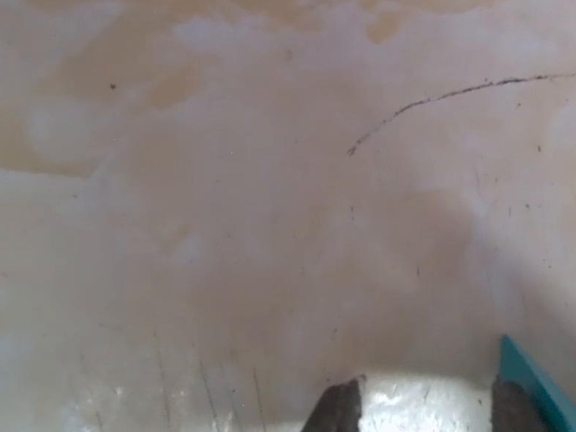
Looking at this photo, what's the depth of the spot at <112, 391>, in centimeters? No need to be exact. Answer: It's roughly 11 cm from the lens.
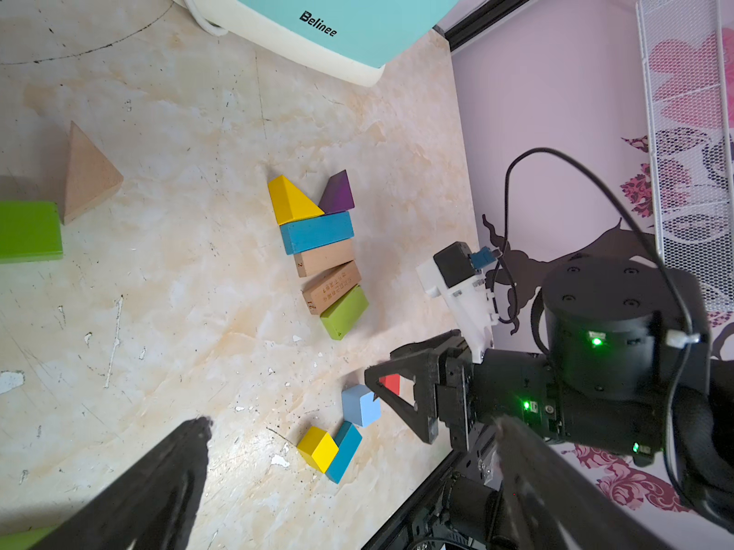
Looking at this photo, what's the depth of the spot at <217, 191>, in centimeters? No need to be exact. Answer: It's roughly 26 cm from the lens.
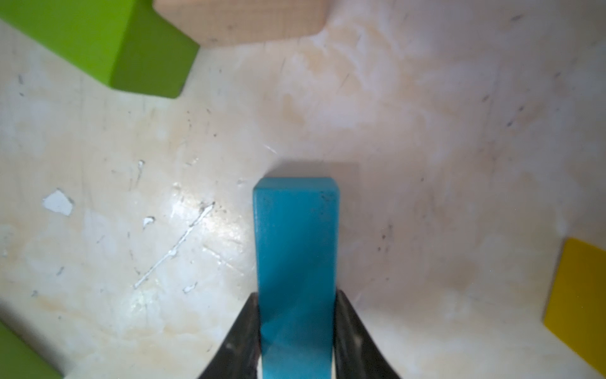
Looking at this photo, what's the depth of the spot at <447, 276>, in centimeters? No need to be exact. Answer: It's roughly 9 cm from the lens.
